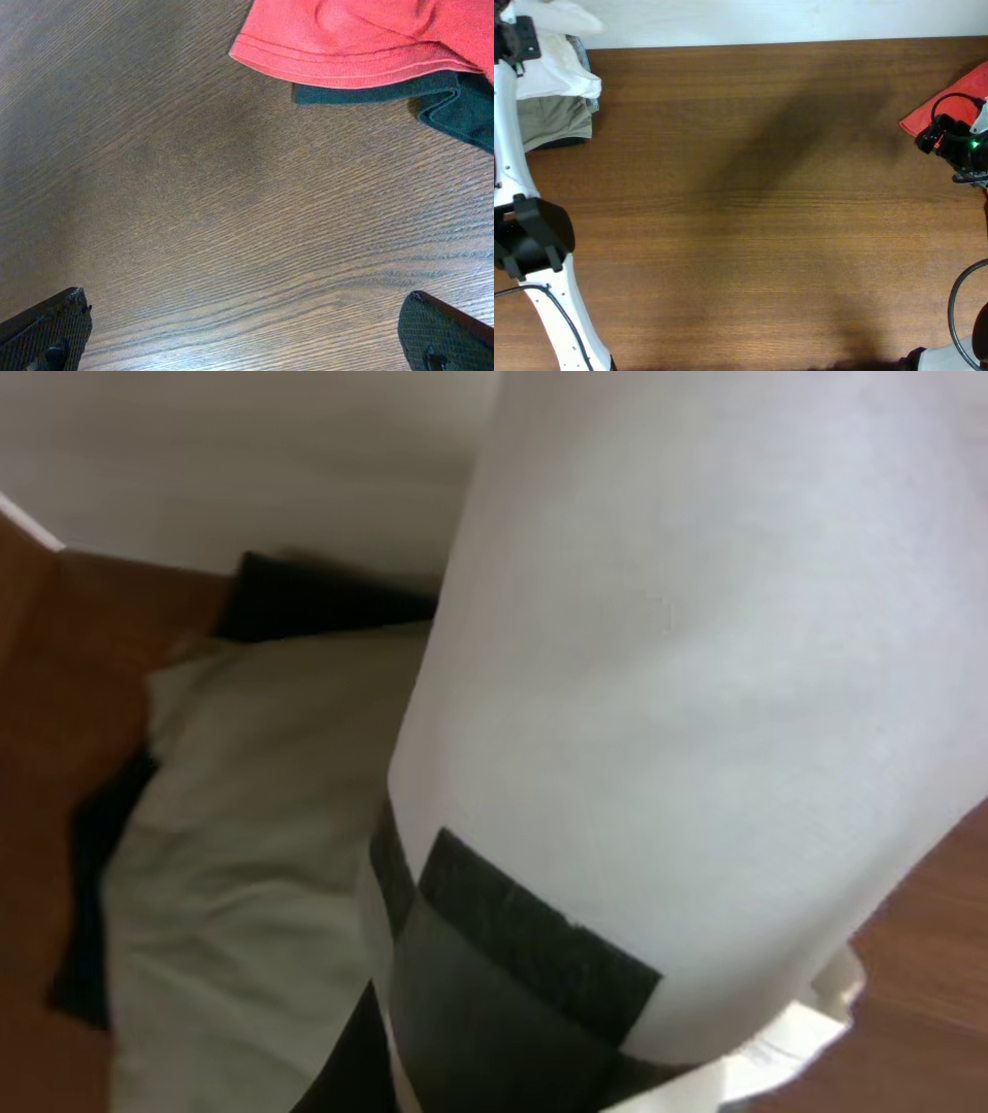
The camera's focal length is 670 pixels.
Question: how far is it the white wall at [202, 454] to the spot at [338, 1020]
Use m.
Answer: 0.264 m

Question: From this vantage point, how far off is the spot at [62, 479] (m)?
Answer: 0.361 m

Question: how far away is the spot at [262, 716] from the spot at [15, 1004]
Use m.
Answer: 0.224 m

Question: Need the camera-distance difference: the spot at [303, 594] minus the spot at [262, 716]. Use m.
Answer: 0.063 m

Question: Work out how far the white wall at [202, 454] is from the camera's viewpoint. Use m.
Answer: 0.304 m

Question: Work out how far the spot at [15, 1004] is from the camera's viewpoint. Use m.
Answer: 0.351 m

